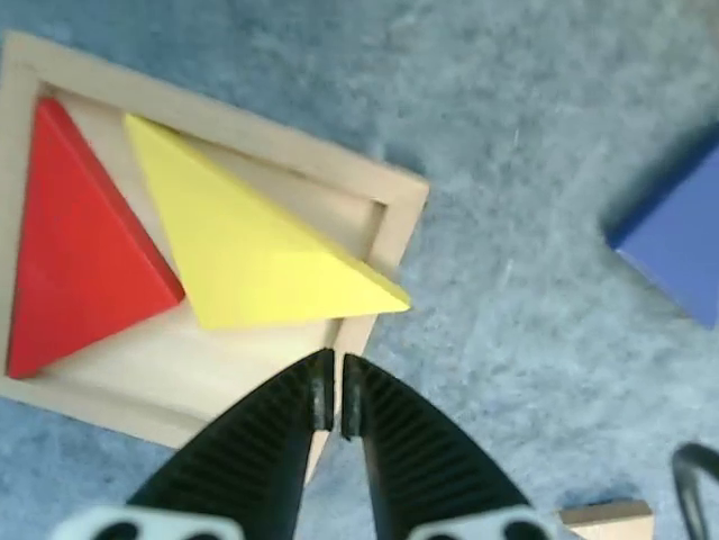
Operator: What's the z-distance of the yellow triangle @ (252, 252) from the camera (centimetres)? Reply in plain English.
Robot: In camera coordinates, the yellow triangle @ (252, 252) has a depth of 15.3 centimetres.
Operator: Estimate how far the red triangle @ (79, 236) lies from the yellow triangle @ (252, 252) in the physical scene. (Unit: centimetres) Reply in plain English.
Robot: The vector from the yellow triangle @ (252, 252) to the red triangle @ (79, 236) has a length of 5.4 centimetres.
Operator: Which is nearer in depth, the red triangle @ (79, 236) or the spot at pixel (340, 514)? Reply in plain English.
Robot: Of the two, the red triangle @ (79, 236) and the spot at pixel (340, 514), the one nearest the camera is the red triangle @ (79, 236).
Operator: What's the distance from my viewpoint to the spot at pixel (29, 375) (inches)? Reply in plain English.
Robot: The distance between the lens and the spot at pixel (29, 375) is 7.0 inches.
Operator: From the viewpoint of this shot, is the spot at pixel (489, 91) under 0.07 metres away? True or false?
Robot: false
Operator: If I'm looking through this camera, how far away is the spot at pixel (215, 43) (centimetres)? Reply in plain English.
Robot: The distance between the lens and the spot at pixel (215, 43) is 14.4 centimetres.
